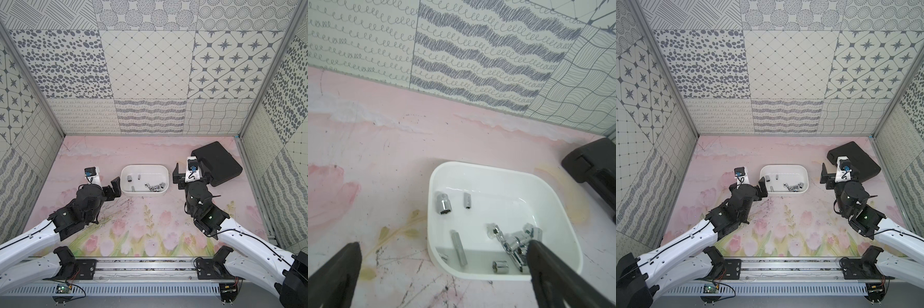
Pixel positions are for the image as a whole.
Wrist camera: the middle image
<question>How far is the fingertip position from the box at pixel x=432, y=189 (inches)? Format: JSON</question>
<answer>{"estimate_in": 7}</answer>
